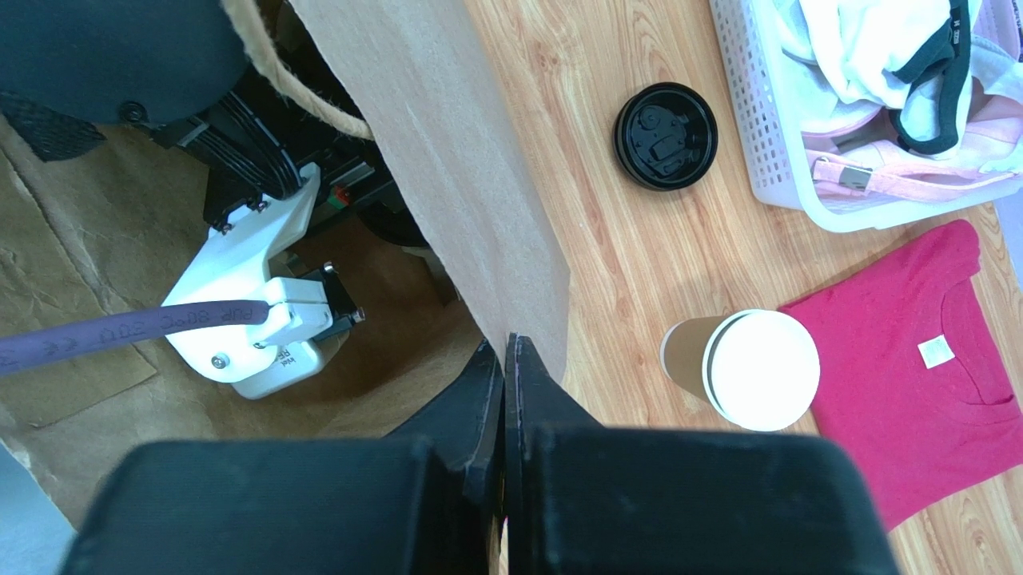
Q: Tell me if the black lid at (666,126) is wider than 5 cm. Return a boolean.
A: True
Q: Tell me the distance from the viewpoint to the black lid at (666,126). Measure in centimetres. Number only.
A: 45.4
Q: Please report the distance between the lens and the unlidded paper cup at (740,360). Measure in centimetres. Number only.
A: 36.9
